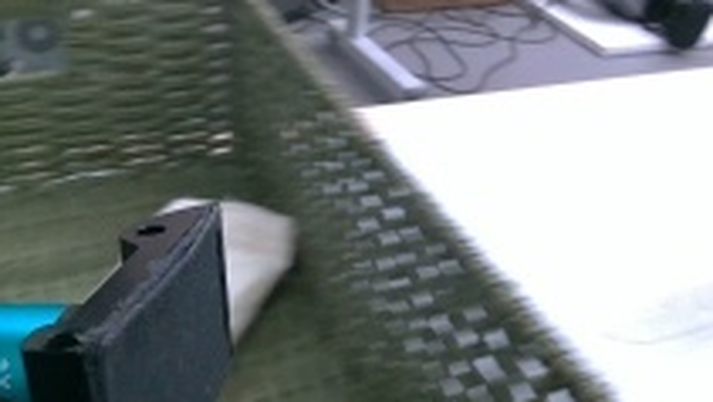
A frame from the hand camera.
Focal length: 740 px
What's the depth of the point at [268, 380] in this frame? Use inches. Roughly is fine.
approx. 12 in
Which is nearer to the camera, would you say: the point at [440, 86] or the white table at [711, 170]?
the white table at [711, 170]
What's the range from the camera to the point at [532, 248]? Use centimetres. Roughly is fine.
approx. 41 cm
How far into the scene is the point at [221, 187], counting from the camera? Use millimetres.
approx. 423 mm
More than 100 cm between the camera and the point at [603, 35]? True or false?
true
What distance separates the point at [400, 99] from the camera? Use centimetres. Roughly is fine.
approx. 194 cm
